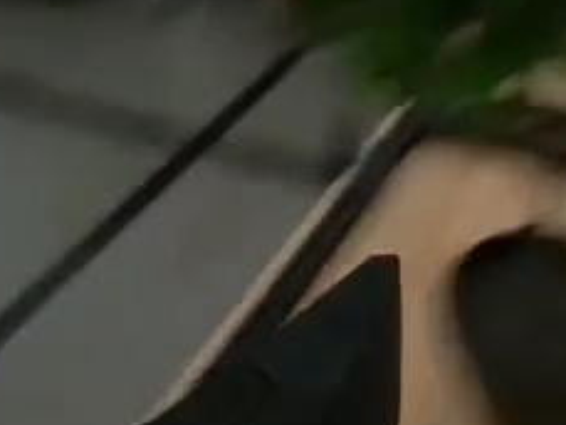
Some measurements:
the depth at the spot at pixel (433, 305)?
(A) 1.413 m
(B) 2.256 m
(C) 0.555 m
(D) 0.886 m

(C) 0.555 m

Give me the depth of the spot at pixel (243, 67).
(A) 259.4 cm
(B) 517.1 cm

(A) 259.4 cm

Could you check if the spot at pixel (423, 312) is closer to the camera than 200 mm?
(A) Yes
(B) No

(B) No

